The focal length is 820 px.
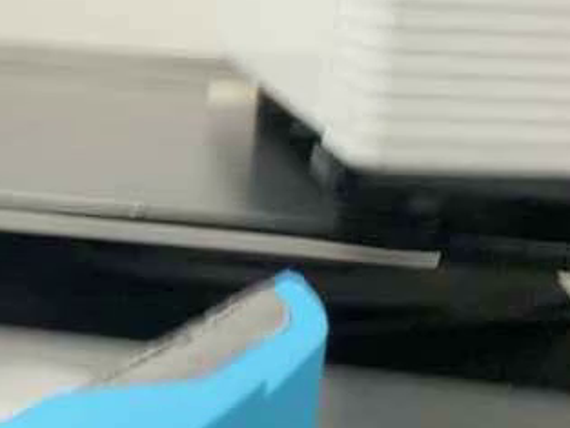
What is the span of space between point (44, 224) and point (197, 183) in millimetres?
84

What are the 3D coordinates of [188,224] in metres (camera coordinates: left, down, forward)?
(0.043, 0.005, 0.361)

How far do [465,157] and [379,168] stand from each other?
0.095 ft

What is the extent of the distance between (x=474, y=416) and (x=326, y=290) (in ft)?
1.608

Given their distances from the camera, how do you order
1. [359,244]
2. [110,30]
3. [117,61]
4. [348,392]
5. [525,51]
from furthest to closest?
[110,30] → [117,61] → [359,244] → [525,51] → [348,392]

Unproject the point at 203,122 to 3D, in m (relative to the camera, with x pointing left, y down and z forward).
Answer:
(0.056, -0.063, 0.561)

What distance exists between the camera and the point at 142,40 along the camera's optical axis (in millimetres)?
1093

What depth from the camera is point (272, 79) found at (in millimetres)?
436

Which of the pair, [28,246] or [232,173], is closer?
[232,173]

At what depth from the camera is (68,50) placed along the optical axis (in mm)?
921

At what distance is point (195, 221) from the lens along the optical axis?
36.2 cm

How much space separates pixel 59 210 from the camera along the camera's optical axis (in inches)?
14.22

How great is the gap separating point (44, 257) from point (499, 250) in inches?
16.70

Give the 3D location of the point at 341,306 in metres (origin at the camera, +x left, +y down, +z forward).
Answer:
(-0.045, 0.075, 0.677)

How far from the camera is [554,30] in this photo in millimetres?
282

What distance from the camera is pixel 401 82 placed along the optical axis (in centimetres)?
28.1

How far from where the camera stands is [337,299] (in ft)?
2.267

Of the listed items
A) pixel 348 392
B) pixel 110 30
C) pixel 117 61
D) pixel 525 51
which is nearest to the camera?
pixel 348 392

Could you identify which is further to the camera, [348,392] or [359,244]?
[359,244]

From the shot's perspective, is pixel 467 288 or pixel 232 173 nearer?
pixel 232 173

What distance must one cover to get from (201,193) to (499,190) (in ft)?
0.475

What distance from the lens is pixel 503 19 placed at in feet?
0.914

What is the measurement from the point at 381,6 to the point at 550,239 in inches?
5.70
